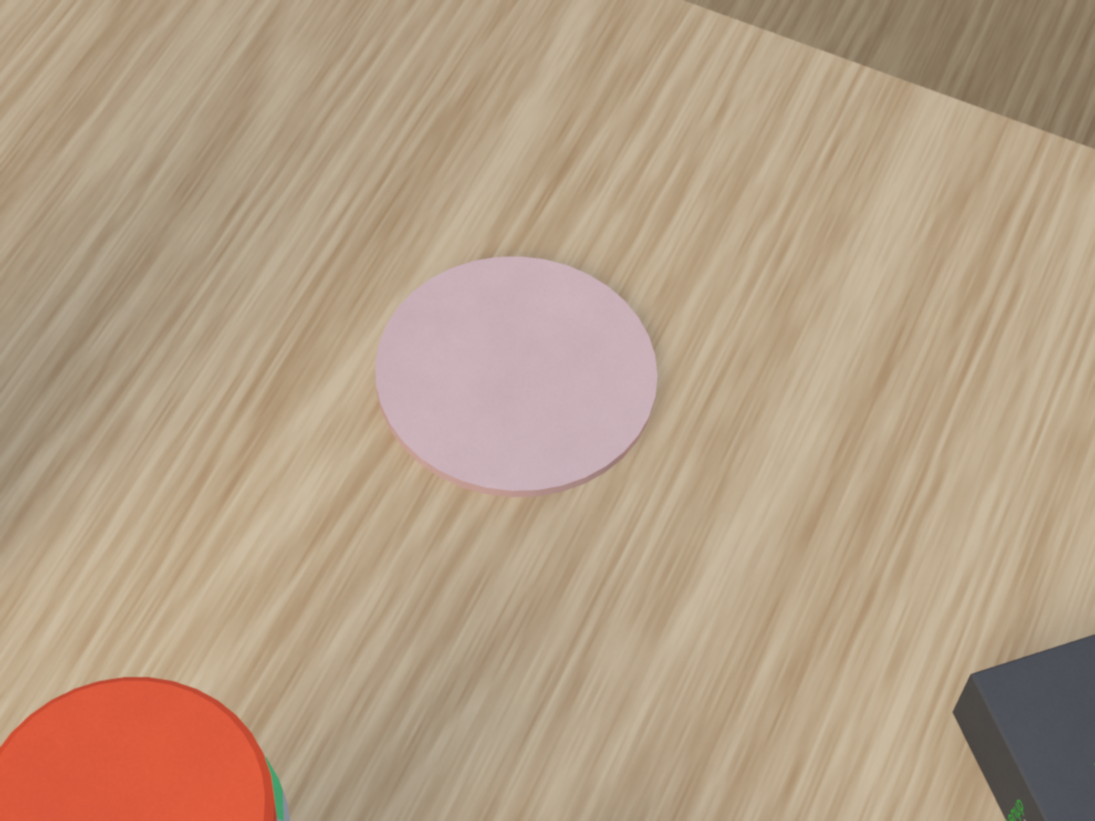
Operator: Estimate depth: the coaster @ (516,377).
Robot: About 702 mm
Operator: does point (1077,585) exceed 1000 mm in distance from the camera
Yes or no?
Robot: No
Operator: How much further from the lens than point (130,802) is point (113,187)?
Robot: About 253 mm
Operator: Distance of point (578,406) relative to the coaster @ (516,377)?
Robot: About 23 mm
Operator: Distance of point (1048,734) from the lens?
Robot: About 617 mm
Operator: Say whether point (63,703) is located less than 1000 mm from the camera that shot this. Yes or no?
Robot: Yes
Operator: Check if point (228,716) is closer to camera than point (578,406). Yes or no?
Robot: Yes
